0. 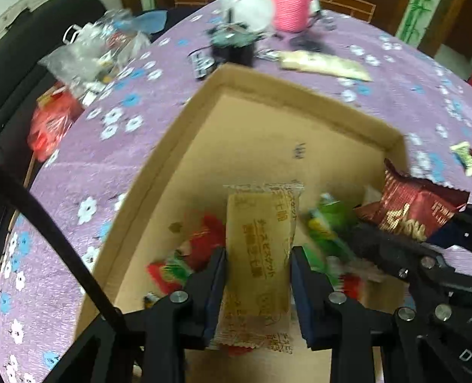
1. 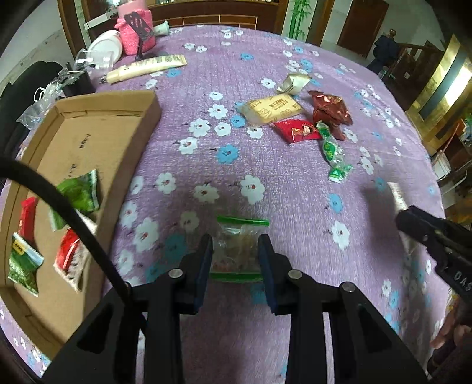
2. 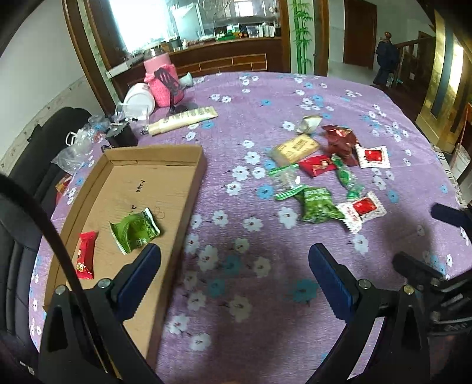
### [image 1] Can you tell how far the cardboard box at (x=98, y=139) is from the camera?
roughly 163mm

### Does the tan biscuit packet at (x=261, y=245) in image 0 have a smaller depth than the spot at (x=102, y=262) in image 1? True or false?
false

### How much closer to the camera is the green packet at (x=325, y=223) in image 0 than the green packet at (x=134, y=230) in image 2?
30mm

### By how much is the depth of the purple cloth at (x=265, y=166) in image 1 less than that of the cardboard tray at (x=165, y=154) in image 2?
76mm

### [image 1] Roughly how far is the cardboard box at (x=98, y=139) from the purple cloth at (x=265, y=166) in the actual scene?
roughly 195mm

